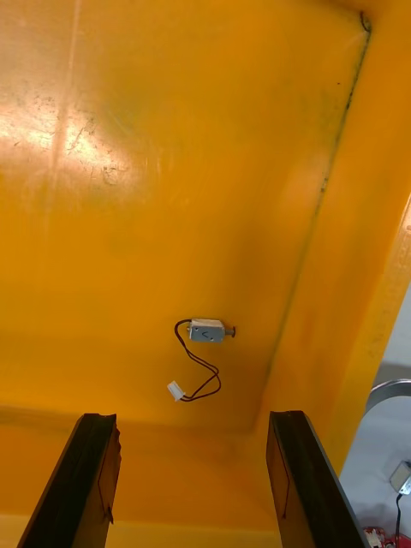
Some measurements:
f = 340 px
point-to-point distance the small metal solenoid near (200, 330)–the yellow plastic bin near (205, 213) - 69 mm.
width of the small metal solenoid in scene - 13 mm.
